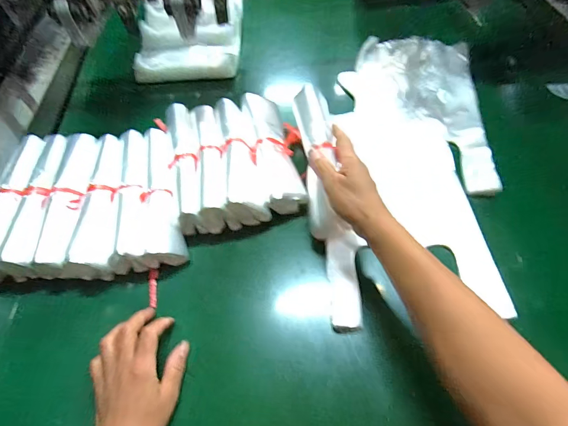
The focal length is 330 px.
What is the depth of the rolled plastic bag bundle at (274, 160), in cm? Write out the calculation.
Endpoints: (257, 94), (290, 213)
Physical span ≈ 18.7 cm
Span in pixels = √((290 − 257)² + (213 − 94)²) = 123 px
Distance = focal length × physical span / span in pixels = 330 × 18.7 / 123 = 50.2 cm
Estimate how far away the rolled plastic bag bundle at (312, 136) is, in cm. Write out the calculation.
Endpoints: (306, 83), (331, 236)
Physical span ≈ 20.7 cm
Span in pixels = √((331 − 306)² + (236 − 83)²) = 155 px
Distance = focal length × physical span / span in pixels = 330 × 20.7 / 155 = 44.1 cm
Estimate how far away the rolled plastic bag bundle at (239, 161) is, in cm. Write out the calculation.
Endpoints: (225, 98), (250, 225)
Physical span ≈ 19.2 cm
Span in pixels = √((250 − 225)² + (225 − 98)²) = 129 px
Distance = focal length × physical span / span in pixels = 330 × 19.2 / 129 = 49.1 cm
